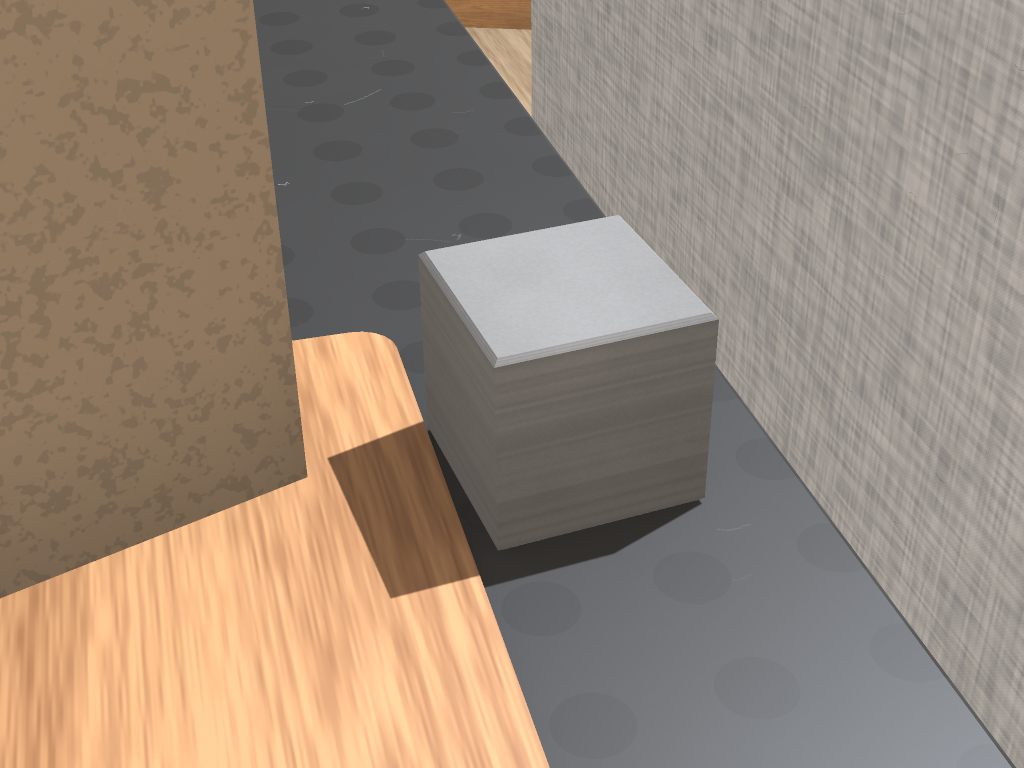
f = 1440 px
A straight line from the point at (x=607, y=4) to the block @ (x=566, y=377) would be 0.85 metres long.
Comparing the point at (x=952, y=383) and the block @ (x=566, y=377), the smaller distance from the camera belongs to the block @ (x=566, y=377).
Going straight from the point at (x=177, y=356) to the point at (x=139, y=454) covers 0.02 metres.
